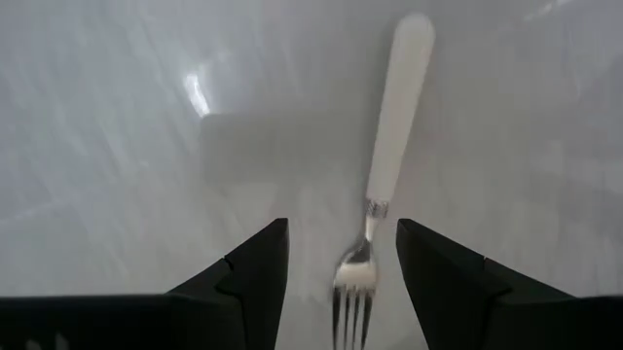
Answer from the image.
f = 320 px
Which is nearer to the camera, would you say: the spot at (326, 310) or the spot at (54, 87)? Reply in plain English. Checking the spot at (326, 310) against the spot at (54, 87), the one with less depth is the spot at (54, 87).
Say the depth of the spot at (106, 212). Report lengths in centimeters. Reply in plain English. The spot at (106, 212) has a depth from the camera of 19.0 cm.
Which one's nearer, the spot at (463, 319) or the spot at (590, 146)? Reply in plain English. Between the spot at (463, 319) and the spot at (590, 146), the one more in the foreground is the spot at (463, 319).
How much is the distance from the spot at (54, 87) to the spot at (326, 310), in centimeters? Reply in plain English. The distance of the spot at (54, 87) from the spot at (326, 310) is about 21.4 cm.
